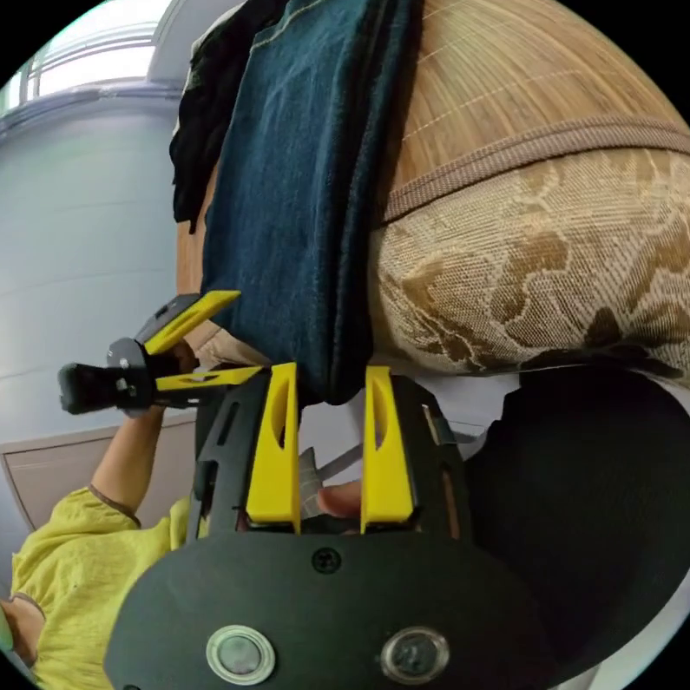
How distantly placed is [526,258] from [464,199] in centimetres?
4.7

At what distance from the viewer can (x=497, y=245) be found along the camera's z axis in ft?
0.361

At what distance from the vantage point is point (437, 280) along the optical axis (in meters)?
0.147

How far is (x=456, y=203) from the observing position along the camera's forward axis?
121 mm

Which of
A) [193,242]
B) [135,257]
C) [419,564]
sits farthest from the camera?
[135,257]

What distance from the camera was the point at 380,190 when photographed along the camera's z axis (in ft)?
0.520

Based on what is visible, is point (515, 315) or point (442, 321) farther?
point (442, 321)

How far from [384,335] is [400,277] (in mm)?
60

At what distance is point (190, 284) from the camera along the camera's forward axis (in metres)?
0.798

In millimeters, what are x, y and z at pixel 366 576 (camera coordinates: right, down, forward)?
(6, 49, 37)

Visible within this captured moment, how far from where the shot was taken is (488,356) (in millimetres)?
167

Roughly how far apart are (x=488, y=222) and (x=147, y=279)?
7.686 feet

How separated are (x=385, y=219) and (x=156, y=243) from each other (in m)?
2.371

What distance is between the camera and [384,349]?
0.756ft

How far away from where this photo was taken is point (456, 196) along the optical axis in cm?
12.0

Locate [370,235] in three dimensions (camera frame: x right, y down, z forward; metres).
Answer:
(0.019, -0.080, 0.169)

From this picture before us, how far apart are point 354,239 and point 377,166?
64 millimetres

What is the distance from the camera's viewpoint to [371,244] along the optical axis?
171 millimetres

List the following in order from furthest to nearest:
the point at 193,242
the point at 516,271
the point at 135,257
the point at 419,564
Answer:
the point at 135,257 > the point at 193,242 > the point at 516,271 > the point at 419,564

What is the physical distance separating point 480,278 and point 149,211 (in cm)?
259.6

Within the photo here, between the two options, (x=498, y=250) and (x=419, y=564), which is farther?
(x=498, y=250)

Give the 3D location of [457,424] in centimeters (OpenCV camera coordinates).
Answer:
(41.1, 27.6, 79.2)

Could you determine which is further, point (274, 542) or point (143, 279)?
point (143, 279)
